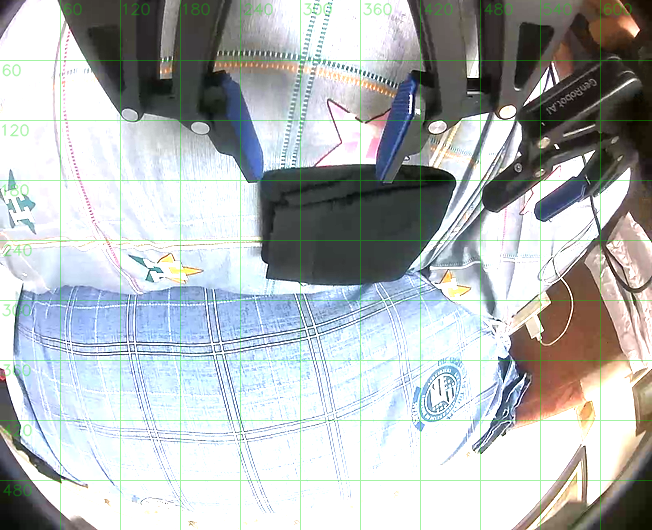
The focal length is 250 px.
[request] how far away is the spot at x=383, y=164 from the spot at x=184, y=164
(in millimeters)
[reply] 184 millimetres.
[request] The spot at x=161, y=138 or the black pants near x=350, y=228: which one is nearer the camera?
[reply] The spot at x=161, y=138.
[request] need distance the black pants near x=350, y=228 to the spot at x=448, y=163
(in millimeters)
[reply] 151 millimetres.
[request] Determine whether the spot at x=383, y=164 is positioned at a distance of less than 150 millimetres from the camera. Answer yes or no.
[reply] Yes.
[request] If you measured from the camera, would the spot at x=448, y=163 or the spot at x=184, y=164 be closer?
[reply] The spot at x=184, y=164.
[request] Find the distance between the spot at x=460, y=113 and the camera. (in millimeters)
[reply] 65 millimetres.
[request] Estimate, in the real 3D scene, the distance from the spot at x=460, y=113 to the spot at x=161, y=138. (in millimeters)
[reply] 217 millimetres.
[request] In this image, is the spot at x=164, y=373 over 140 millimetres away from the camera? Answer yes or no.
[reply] Yes.
